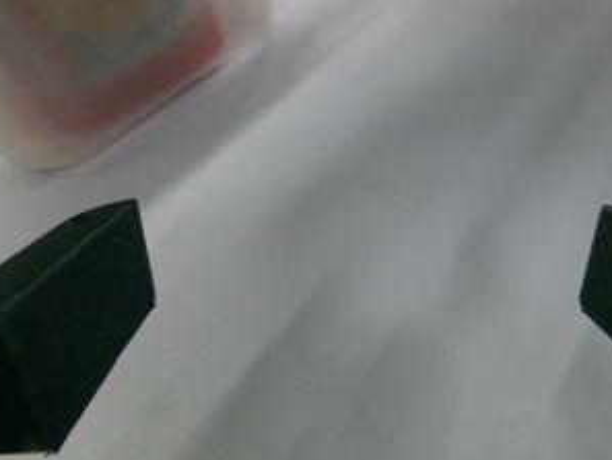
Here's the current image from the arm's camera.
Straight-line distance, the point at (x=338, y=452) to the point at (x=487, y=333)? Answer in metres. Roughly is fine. 0.05 m
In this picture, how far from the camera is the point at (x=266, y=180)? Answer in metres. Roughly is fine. 0.17 m
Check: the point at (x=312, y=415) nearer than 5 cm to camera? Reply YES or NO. NO
